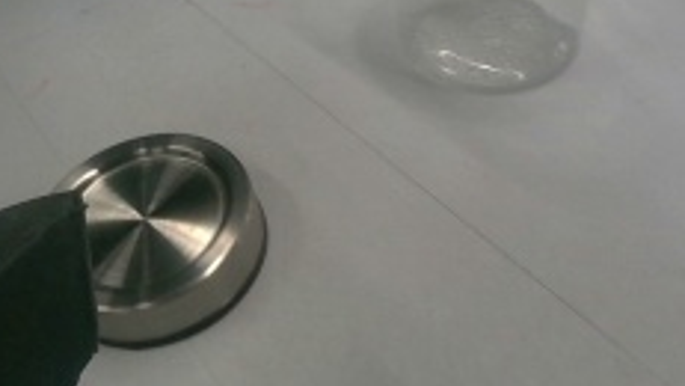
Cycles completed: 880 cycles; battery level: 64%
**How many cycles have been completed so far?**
880 cycles

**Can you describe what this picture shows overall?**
A round, shiny metal object with a dark rim at its base sits on a pale surface, with a dark shape reaching in from the left edge. Near the top is the rounded end of something clear, and a thin line runs diagonally across the surface.

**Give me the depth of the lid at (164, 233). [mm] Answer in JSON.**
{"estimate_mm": 202}

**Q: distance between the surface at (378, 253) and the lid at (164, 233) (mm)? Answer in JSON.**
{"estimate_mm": 68}

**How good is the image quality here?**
Dim, soft and somewhat blurry

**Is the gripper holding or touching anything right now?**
Can't tell; its dark tip overlaps the round metal object

